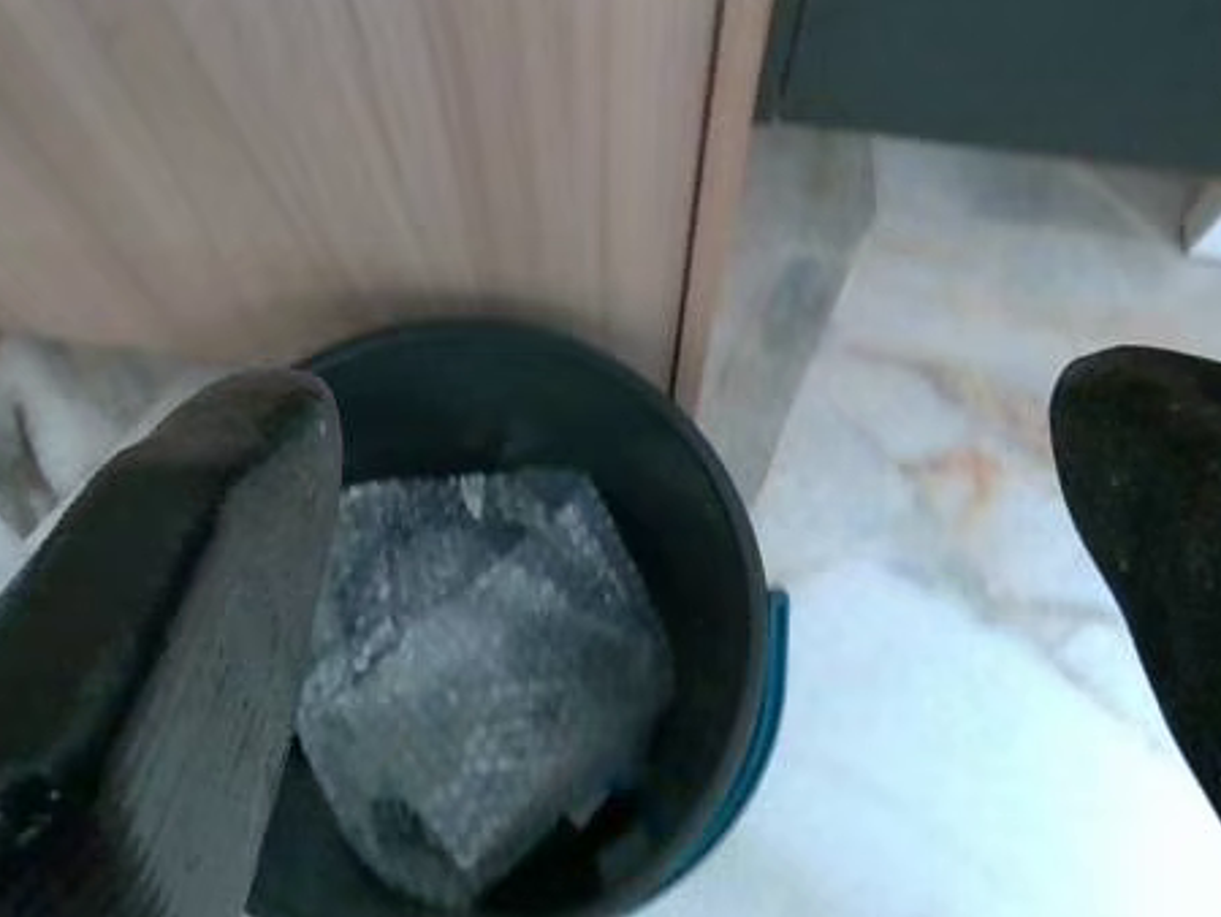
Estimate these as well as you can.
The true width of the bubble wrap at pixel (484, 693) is 0.207 metres.
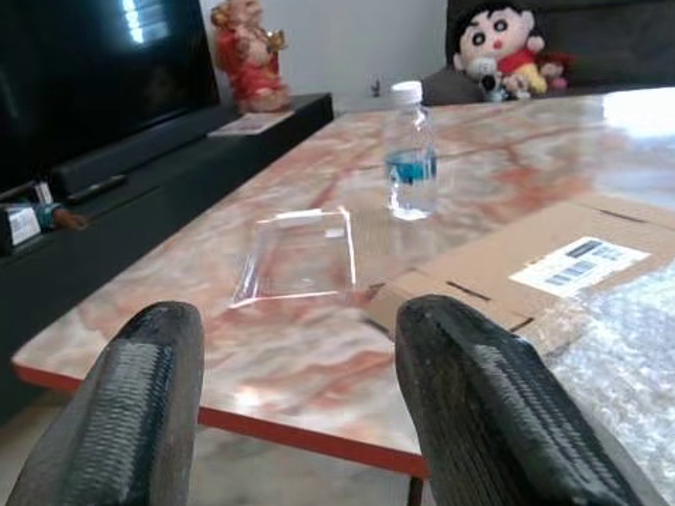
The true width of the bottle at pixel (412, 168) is 0.047 metres.
